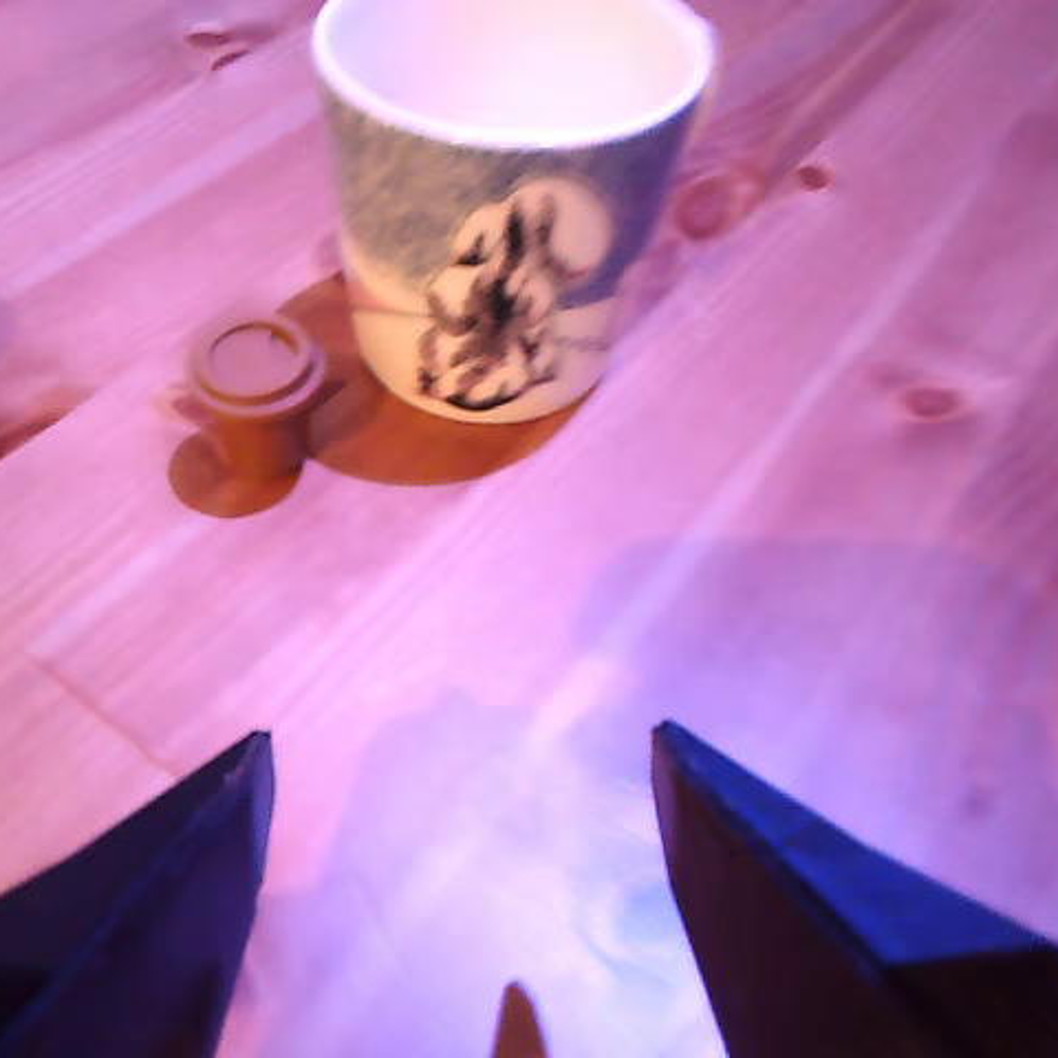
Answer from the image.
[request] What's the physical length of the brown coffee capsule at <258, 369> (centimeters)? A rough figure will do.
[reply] around 4cm
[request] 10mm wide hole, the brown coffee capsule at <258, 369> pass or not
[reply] nope
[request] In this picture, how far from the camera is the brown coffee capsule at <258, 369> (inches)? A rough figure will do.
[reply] around 9in
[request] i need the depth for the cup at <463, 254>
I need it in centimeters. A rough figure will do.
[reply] around 21cm
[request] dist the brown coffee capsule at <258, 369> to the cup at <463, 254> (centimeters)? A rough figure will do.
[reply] around 5cm
